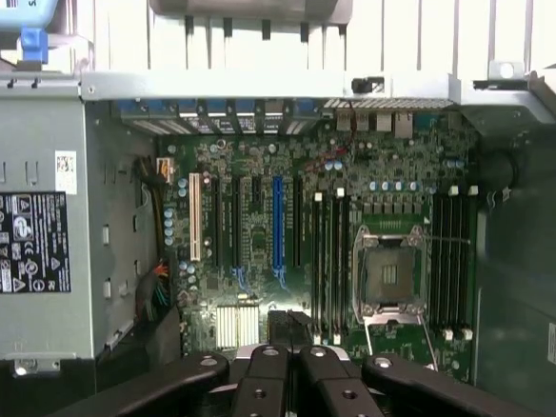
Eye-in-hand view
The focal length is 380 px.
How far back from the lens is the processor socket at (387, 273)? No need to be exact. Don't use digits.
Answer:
thirty-nine centimetres
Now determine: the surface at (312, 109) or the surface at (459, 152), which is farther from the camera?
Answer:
the surface at (459, 152)
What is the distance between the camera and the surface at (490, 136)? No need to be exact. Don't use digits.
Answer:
thirty-six centimetres
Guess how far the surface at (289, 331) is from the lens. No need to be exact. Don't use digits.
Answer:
thirteen centimetres
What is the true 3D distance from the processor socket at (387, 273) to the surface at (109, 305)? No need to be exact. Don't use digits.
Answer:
twenty-six centimetres
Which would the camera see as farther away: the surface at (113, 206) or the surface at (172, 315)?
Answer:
the surface at (172, 315)
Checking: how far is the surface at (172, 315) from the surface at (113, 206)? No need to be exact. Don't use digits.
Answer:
thirteen centimetres
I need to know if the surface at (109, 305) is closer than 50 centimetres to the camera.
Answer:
yep
